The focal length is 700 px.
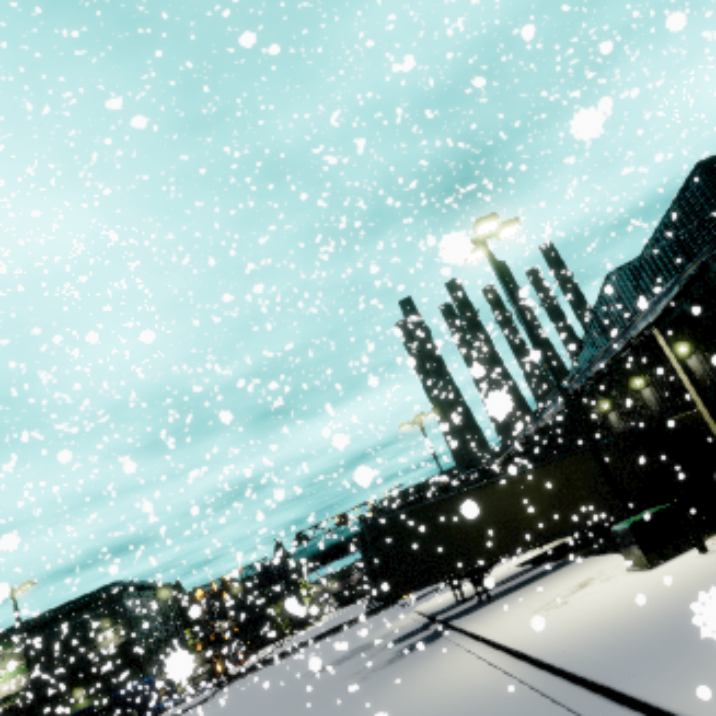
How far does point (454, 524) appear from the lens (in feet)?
84.3

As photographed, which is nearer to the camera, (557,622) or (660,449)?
(557,622)

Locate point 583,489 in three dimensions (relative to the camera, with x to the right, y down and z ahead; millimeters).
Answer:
(8460, 4839, 26021)

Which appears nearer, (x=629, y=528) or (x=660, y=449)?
(x=629, y=528)

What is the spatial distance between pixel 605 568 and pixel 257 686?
1187 inches

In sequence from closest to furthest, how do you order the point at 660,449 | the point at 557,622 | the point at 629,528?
the point at 557,622
the point at 629,528
the point at 660,449

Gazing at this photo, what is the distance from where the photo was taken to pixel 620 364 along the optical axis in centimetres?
3510

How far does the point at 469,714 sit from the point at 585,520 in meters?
15.1

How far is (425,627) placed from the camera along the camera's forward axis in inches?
1205

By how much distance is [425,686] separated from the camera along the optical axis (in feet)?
54.6

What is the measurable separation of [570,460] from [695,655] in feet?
60.4

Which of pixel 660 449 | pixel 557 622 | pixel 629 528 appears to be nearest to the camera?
pixel 557 622

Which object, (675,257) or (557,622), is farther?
(675,257)

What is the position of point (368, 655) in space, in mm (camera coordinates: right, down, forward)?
(557, 12346, 30032)

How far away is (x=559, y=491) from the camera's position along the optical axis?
26007mm

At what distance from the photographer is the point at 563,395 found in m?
18.8

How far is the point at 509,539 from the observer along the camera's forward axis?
2551 centimetres

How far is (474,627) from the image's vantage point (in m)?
20.4

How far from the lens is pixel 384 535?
25590mm

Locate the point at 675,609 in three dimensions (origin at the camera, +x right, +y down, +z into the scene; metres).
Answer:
(5.06, 3.97, 11.12)

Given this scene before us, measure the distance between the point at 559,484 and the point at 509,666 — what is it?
13006 millimetres

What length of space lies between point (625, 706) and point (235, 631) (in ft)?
225

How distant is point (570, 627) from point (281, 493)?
9056 millimetres
